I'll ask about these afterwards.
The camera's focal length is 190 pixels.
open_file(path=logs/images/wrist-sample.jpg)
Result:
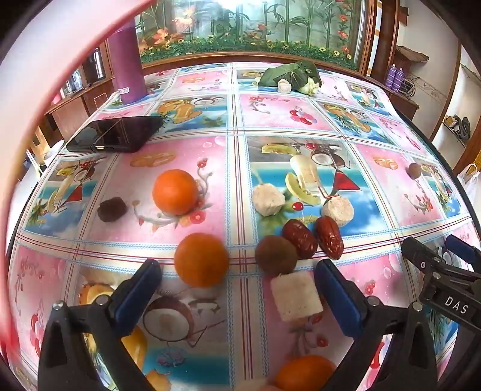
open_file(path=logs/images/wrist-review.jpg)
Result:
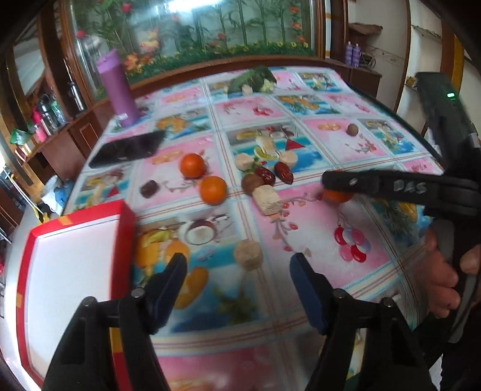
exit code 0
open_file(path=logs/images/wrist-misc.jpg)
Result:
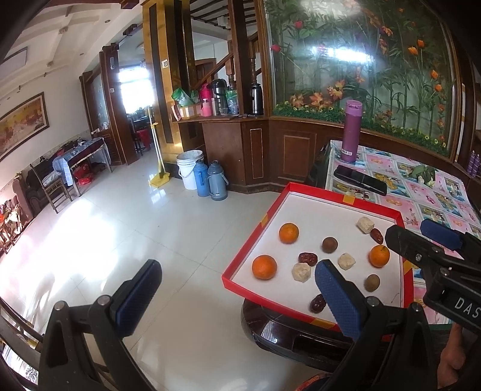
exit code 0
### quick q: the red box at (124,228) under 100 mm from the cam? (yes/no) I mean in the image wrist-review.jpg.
no

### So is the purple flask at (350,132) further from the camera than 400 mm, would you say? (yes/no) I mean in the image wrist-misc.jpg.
yes

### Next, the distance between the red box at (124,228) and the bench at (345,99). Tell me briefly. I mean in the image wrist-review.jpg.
My estimate is 574 mm.

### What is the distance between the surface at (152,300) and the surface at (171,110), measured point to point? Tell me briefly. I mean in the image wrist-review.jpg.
~466 mm

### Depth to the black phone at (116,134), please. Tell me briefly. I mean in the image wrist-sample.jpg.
I'd estimate 198 mm.

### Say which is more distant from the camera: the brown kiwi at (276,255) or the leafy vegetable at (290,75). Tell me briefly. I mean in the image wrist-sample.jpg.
Farther: the leafy vegetable

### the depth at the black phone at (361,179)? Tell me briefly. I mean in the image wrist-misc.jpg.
That's 435 mm.

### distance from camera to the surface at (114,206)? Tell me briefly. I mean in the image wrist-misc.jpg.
The surface at (114,206) sits about 1914 mm away.

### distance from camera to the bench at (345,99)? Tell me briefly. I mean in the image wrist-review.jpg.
About 388 mm from the camera.

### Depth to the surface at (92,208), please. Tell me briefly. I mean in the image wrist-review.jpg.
About 170 mm.

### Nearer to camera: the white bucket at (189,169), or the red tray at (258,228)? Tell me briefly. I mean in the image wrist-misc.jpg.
Should be the red tray.

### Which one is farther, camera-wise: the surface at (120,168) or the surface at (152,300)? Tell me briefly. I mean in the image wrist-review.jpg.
My answer is the surface at (120,168).

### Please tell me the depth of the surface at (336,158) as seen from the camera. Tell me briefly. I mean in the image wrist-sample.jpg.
The camera is 180 mm from the surface at (336,158).

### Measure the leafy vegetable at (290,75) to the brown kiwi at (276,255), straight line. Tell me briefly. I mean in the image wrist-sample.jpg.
roughly 359 mm

